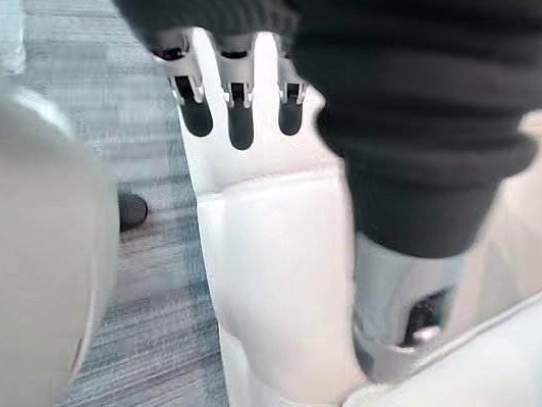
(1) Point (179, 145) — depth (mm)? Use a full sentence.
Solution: In camera coordinates, point (179, 145) has a depth of 605 millimeters.
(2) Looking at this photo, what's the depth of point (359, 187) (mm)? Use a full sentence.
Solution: Point (359, 187) sits 60 millimeters from the camera.
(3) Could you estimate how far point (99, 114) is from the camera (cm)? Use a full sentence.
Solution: The camera is separated from point (99, 114) by 56.3 centimeters.
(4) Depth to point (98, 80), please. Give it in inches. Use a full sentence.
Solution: From where the picture was taken, point (98, 80) is about 22.3 inches away.
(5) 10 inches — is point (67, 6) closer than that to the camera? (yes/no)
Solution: No.
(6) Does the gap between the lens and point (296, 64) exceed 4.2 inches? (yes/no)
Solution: No.
